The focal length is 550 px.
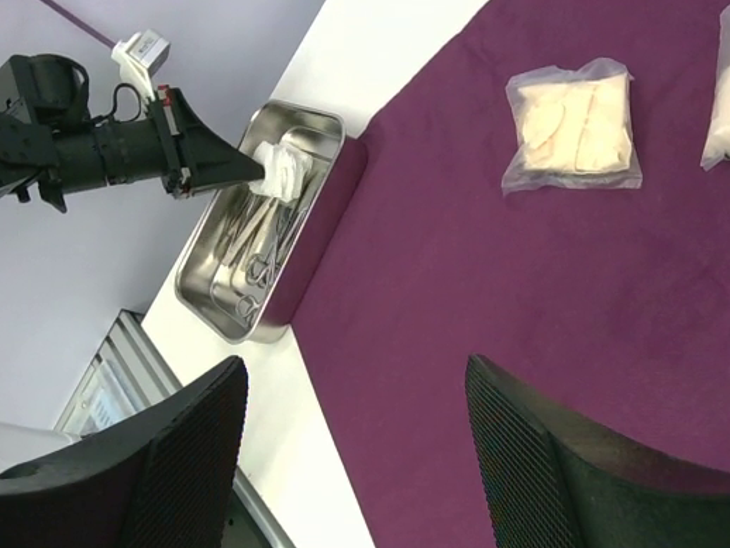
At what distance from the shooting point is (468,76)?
489 mm

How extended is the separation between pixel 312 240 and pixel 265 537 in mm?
276

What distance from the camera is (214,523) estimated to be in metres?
0.117

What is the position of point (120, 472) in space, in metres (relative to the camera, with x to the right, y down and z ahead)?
(-0.034, 0.028, 0.074)

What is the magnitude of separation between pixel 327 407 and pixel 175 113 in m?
0.314

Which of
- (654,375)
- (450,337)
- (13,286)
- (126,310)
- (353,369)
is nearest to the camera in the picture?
(654,375)

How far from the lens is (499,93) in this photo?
464mm

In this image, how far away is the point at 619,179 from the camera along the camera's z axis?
14.78 inches

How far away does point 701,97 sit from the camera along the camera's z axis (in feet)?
1.199

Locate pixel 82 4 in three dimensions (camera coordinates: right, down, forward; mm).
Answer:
(-282, -268, 546)

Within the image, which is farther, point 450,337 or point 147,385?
point 147,385

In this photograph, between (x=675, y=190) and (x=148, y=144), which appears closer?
(x=675, y=190)

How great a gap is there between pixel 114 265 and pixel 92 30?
0.916 feet

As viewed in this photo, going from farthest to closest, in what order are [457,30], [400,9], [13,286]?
[13,286]
[400,9]
[457,30]

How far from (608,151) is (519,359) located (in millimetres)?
156

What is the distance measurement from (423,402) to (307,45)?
449 millimetres

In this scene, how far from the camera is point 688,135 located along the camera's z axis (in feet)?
1.195

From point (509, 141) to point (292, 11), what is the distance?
38.8 centimetres

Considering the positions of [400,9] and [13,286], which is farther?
[13,286]

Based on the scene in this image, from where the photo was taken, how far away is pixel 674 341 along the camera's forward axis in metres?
0.336

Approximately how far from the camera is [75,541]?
6.2cm

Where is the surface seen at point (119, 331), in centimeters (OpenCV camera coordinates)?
(-33.0, 7.8, 72.4)

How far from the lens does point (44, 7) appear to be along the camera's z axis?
52.8 cm
